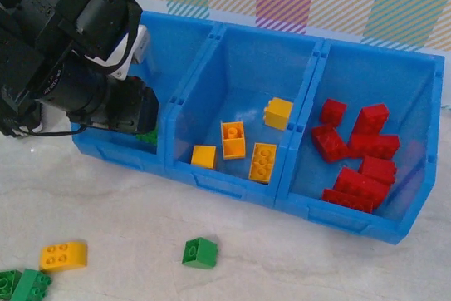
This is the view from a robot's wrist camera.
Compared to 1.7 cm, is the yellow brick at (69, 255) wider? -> Yep
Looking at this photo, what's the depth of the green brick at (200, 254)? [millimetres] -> 401 mm
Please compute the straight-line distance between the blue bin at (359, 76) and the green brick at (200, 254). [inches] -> 13.1 in
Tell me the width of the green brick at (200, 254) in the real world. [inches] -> 1.6 in
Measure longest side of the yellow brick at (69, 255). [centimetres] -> 5.9 cm
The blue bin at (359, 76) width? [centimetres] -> 15.3 cm
